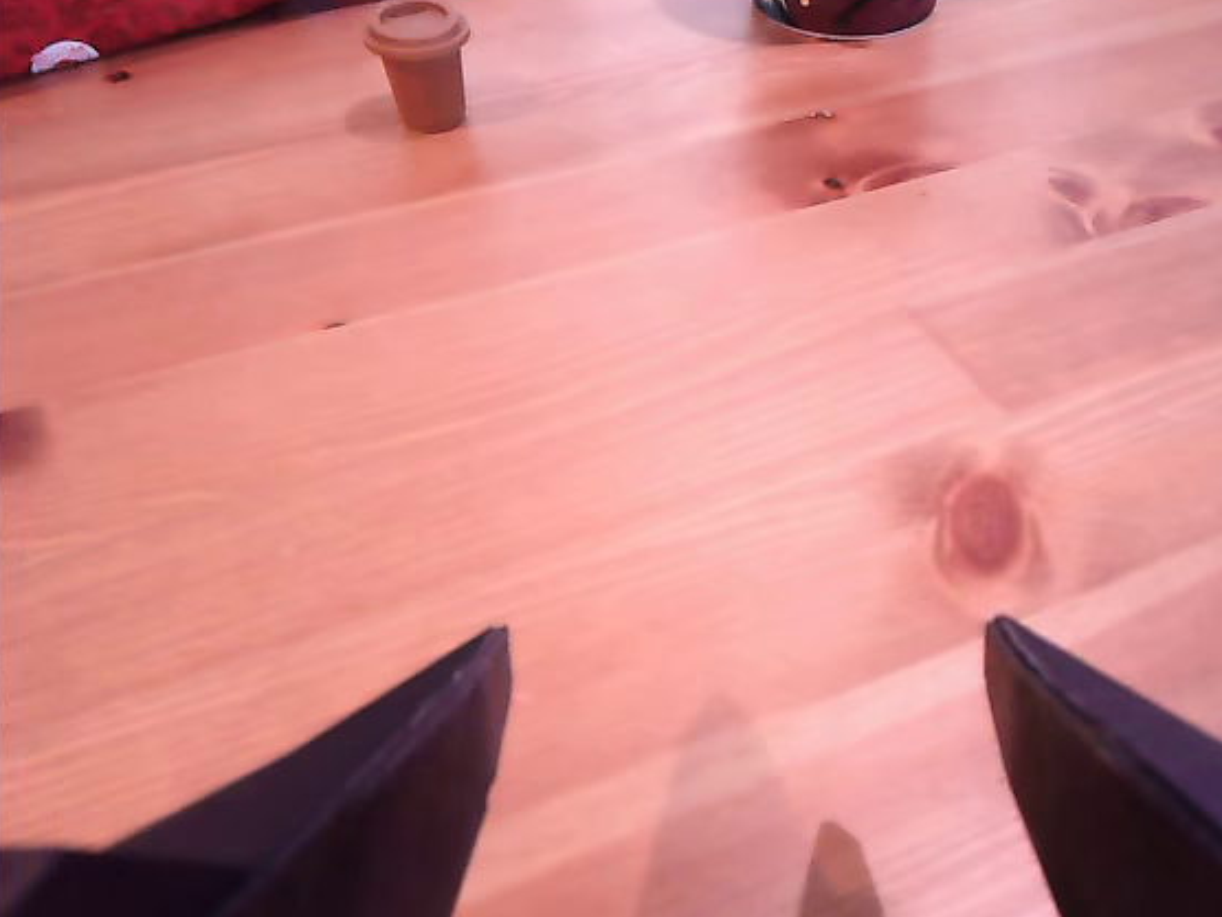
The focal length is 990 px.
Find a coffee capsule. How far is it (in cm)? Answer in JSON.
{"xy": [423, 64], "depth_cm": 28.7}
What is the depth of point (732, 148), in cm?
30.3
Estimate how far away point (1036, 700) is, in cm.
10.7
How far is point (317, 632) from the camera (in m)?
0.185
